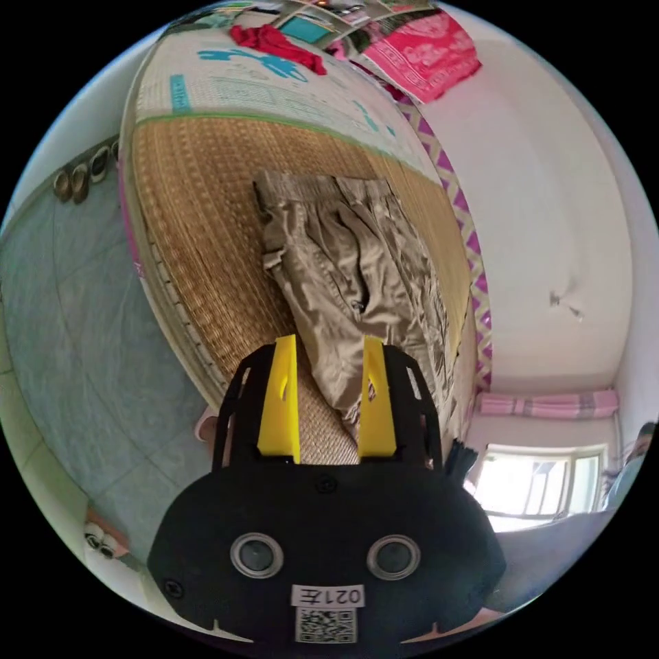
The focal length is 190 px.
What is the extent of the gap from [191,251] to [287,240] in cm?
10.7

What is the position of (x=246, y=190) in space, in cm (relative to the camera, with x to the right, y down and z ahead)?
(-11.0, -18.7, 19.3)

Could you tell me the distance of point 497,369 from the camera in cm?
198.2

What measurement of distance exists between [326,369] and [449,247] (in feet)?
4.030

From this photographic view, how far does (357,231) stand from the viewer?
274 mm

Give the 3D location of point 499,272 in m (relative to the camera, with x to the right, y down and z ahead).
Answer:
(1.647, -0.624, 1.429)

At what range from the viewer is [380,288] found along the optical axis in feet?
1.044

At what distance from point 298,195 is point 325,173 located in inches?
5.38

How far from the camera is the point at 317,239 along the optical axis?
246 millimetres

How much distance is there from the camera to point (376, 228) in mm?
289

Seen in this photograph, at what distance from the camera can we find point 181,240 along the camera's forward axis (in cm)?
14.5

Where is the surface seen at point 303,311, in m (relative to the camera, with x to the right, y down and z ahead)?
(-0.033, -0.028, 0.222)

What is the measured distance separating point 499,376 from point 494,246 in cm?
170.1

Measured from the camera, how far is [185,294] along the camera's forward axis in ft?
0.492

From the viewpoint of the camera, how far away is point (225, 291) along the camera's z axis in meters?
0.179

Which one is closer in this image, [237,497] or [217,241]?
[237,497]

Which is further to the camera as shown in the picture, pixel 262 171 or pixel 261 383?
pixel 262 171

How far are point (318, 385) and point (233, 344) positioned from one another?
11.6cm

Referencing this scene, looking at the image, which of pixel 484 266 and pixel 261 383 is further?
pixel 484 266

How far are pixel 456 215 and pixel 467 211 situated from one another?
12.6cm

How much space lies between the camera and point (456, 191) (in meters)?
1.236

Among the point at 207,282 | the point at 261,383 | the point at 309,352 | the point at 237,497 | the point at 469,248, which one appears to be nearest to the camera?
the point at 237,497

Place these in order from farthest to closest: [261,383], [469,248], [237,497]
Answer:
[469,248] → [261,383] → [237,497]
